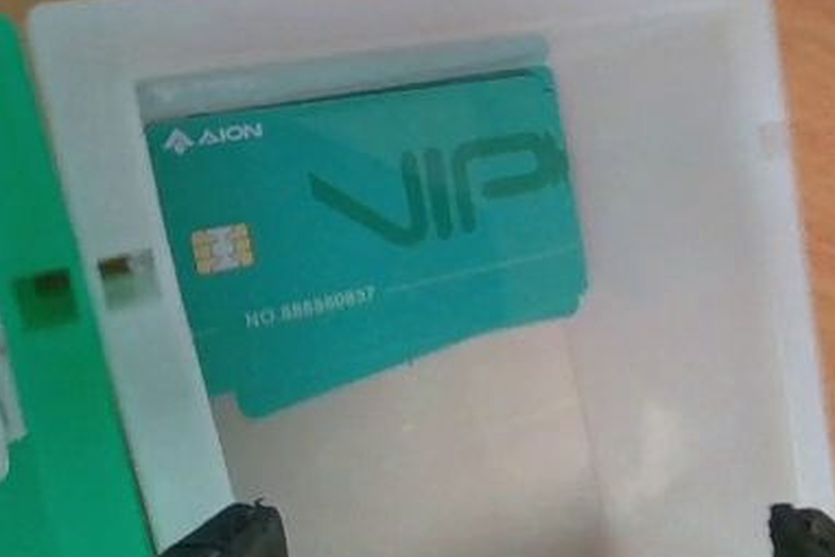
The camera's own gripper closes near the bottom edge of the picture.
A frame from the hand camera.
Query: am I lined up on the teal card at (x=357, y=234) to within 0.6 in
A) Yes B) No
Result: B
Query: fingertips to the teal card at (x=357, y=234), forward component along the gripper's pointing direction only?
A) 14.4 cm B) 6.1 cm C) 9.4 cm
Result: C
